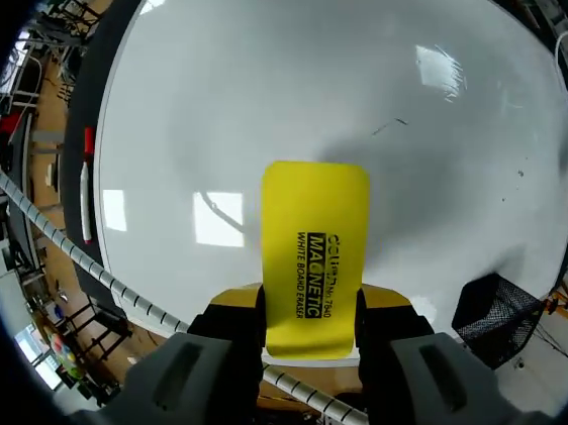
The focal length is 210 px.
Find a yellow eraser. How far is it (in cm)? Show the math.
Position in the image: (315, 202)
Opposite edges: (263, 260), (363, 260)
Apparent span = 363 - 263 = 100 px
True span ~ 4.4 cm
Distance from the camera = focal length * true span / apparent span = 210 * 4.4 / 100 = 9.2 cm
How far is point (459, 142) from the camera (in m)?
0.17
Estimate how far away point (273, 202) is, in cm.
8.9
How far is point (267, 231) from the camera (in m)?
0.09
